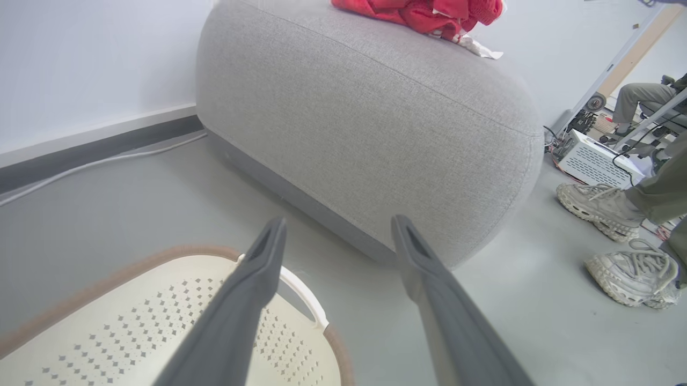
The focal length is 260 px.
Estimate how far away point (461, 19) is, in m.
0.364
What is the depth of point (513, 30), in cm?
101.4
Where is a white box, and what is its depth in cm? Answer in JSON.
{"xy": [596, 160], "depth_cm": 111.1}
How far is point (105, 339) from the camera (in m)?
0.240
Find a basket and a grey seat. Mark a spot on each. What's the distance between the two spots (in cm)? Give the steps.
Basket: at (107, 332), depth ≈ 23.9 cm
Grey seat: at (375, 124), depth ≈ 32.1 cm
Gap in the image plane ≈ 34.9 cm
Depth gap = 32.1 − 23.9 = 8.2 cm
Total distance = √(gap in the image plane² + depth gap²) = √(34.9² + 8.2²) = 35.9 cm
